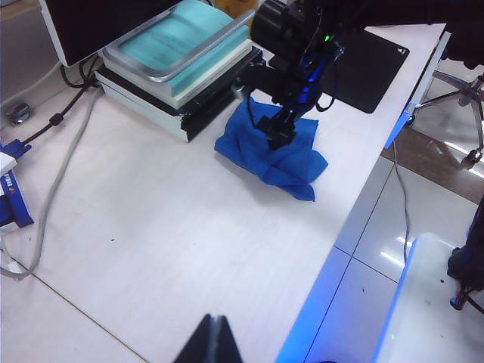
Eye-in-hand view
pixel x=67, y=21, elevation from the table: 23.7 cm
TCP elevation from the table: 40.1 cm
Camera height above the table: 50.1 cm
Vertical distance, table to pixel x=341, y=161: 0.0 cm
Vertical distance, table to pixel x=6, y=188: 2.4 cm
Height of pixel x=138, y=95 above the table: 4.8 cm
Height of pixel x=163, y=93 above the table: 7.1 cm
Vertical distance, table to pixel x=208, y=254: 0.0 cm
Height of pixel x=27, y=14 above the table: 17.6 cm
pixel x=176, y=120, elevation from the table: 4.5 cm
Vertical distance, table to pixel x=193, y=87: 6.6 cm
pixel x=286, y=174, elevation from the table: 3.8 cm
